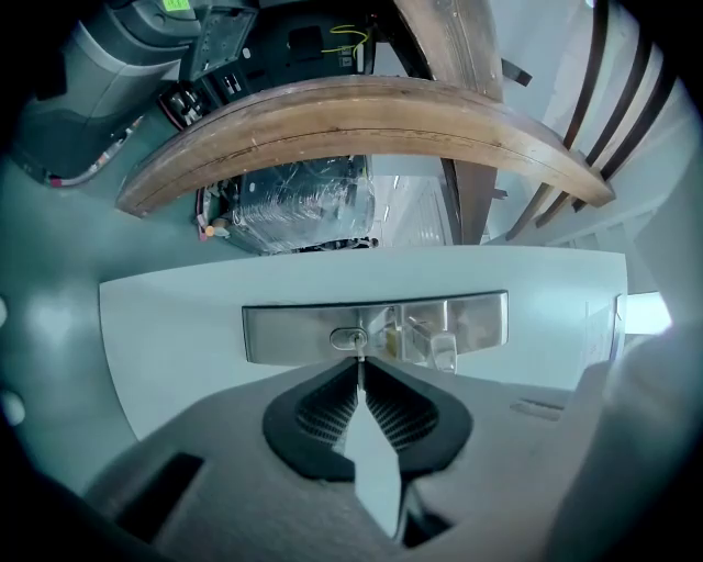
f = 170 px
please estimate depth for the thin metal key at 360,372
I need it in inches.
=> approx. 3.9 inches
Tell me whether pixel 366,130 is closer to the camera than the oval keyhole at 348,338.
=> no
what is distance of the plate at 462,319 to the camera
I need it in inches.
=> approx. 6.5 inches
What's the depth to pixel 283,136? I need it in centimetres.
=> approx. 27.7 centimetres
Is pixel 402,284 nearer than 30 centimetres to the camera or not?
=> yes
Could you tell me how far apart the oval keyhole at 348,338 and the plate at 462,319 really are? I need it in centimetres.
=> approx. 12.8 centimetres
